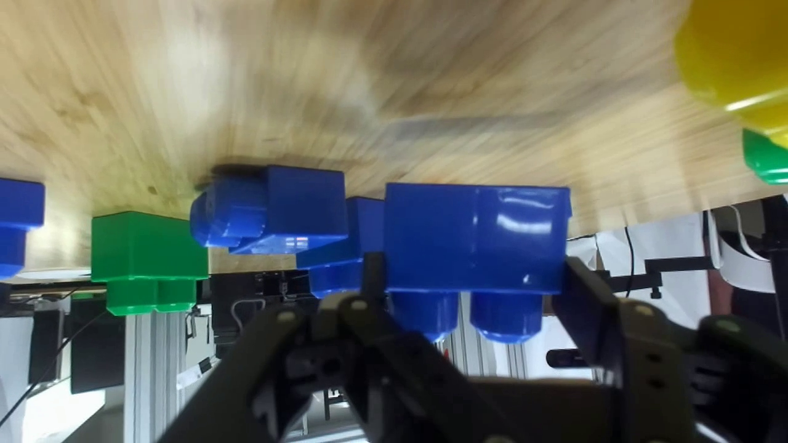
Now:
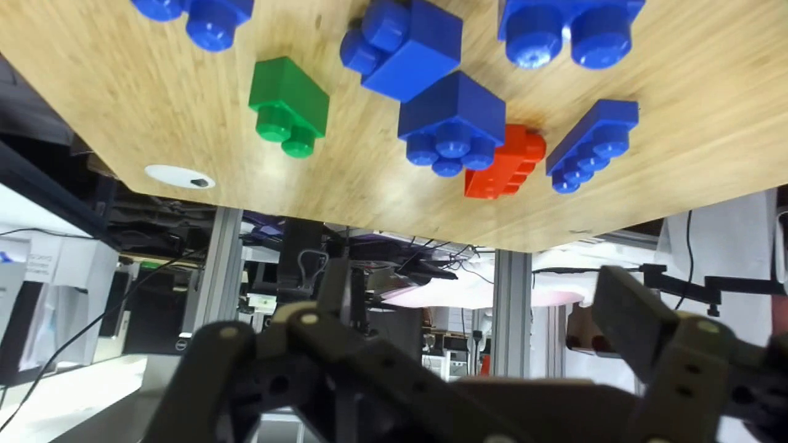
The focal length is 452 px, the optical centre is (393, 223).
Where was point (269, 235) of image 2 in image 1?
hidden
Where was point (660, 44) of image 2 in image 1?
[590, 166]
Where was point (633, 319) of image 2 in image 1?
on the gripper
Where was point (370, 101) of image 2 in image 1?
hidden
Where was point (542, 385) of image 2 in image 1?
on the gripper
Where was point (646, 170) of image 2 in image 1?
[584, 223]
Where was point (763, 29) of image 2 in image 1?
[707, 149]
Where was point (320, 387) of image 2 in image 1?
on the gripper
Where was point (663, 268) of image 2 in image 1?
[608, 276]
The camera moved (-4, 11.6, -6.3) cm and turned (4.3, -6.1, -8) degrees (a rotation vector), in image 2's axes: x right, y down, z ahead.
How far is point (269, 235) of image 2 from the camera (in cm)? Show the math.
In image 1: hidden, so can't triangulate
Depth ≈ 130.8 cm
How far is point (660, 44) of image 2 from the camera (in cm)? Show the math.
In image 1: (590, 166)
Lens distortion: small
Without the rotation = (590, 166) rotated by (-4.3, 6.1, 8) degrees = (653, 231)
Parallax in y = 231 - 44 = 187 px
Pixels from centre = 231 - 223 = 8 px
Depth = (focal length * move down - pixels from centre * move ahead) / parallax = (452 * 11.6 - 8 * (-6.3)) / 187 = (5243.2 - (-50.4)) / 187 = 5293.6 / 187 = 28.3 cm
